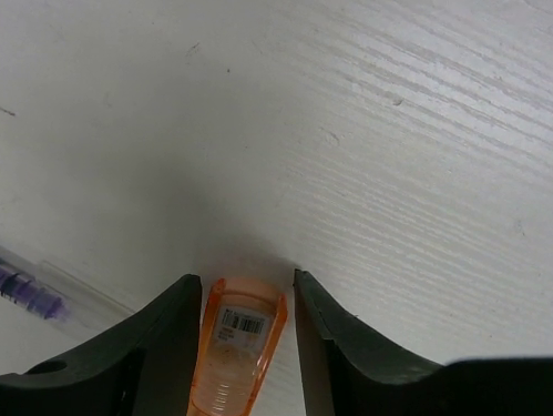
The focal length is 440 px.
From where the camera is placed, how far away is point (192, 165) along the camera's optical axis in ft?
0.463

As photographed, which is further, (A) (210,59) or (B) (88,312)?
(B) (88,312)

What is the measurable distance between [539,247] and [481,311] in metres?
0.028

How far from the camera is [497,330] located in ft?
0.493

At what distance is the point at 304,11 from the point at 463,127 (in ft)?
0.194

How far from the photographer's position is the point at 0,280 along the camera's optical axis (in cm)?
14.5

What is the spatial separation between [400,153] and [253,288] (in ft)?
0.212

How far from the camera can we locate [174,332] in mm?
102

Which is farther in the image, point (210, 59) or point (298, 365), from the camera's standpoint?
point (298, 365)

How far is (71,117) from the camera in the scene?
139 mm

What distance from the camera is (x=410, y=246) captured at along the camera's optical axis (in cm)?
14.5

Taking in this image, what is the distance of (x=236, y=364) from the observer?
0.144 meters

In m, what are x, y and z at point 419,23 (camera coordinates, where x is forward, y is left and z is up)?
(0.129, -0.041, 0.053)

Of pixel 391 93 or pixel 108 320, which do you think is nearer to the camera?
pixel 391 93

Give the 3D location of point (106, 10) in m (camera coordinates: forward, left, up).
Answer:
(0.131, 0.051, 0.059)

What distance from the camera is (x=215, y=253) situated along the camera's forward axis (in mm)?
147

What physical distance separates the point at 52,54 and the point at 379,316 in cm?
13.6

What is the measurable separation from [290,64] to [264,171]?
3.3 centimetres

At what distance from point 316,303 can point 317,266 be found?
0.124 ft

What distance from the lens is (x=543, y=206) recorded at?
0.460 ft

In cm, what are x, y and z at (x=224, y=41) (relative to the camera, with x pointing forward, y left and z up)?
(13.2, 1.6, 5.0)
